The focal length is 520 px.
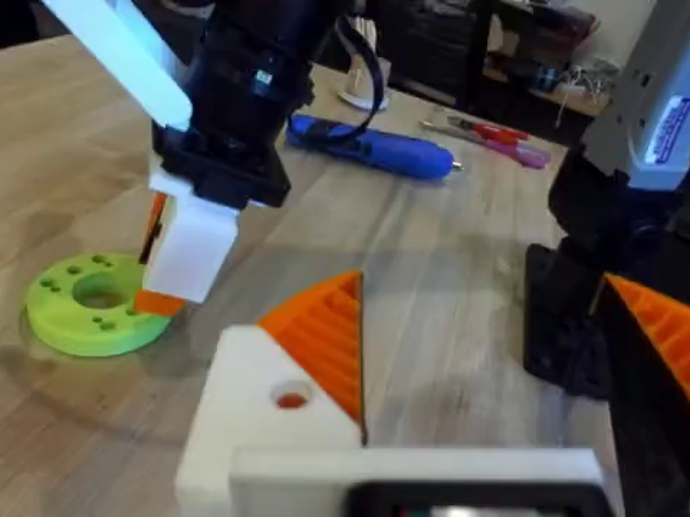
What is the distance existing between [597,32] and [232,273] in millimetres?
2352

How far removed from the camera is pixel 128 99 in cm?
65.9

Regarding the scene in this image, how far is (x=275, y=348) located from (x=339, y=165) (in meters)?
0.534

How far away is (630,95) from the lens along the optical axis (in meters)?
0.357

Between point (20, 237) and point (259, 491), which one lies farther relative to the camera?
point (20, 237)

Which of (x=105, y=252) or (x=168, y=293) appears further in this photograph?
(x=105, y=252)

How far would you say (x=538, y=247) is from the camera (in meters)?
0.564

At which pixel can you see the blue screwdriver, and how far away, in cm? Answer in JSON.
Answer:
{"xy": [368, 144], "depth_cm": 63.1}

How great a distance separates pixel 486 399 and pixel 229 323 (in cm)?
19.7

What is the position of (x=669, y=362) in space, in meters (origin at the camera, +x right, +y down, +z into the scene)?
(0.078, 0.025, 0.123)

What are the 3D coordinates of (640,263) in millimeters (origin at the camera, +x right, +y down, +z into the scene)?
(229, 4, 401)

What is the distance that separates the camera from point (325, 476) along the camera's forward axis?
87 mm

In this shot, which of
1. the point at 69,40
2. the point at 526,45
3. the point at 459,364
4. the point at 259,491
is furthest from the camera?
the point at 526,45

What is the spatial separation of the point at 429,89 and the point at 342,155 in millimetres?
1281

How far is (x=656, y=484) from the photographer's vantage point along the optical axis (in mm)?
126

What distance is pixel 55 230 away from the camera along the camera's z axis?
42.9 cm

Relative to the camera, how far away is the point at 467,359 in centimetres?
41.2

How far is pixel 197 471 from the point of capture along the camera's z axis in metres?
0.092
